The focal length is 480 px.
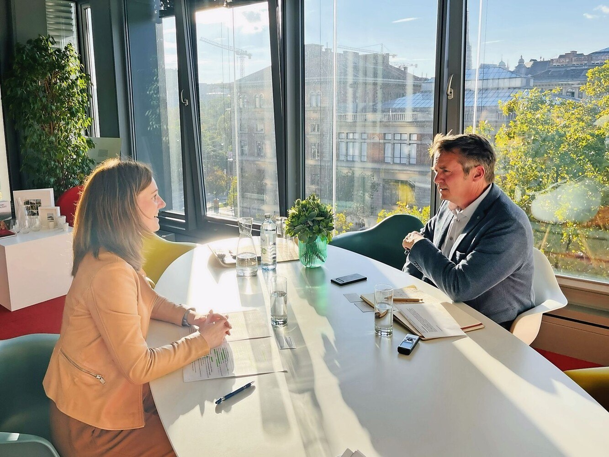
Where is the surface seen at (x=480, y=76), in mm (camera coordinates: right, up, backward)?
(1200, 1039, -3285)

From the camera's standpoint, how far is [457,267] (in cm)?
207

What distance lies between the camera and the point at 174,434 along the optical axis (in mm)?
1136

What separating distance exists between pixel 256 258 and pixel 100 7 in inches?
190

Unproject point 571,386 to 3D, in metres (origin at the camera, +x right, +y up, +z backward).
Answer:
(0.73, -0.43, -1.31)

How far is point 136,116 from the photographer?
5828 mm

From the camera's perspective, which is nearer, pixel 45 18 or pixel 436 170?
pixel 436 170

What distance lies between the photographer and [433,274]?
215 cm

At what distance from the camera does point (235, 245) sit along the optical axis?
2.96m

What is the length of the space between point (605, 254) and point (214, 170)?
143 inches

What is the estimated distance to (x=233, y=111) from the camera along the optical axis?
4773mm

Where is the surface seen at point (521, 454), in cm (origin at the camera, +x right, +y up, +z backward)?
(47, -49, -105)

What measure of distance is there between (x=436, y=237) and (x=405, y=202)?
45.9 inches

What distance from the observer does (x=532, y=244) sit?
2.12 metres

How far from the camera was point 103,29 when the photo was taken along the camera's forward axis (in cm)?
571

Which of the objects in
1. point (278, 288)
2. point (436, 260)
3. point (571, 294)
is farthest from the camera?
point (571, 294)

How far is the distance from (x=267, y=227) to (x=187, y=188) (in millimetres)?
3018

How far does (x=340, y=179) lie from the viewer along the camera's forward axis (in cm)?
419

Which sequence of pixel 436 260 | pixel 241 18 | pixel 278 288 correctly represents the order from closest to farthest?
1. pixel 278 288
2. pixel 436 260
3. pixel 241 18

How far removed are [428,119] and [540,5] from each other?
979 mm

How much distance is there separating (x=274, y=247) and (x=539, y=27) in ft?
7.10

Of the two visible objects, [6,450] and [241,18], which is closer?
[6,450]

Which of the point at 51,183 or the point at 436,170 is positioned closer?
the point at 436,170
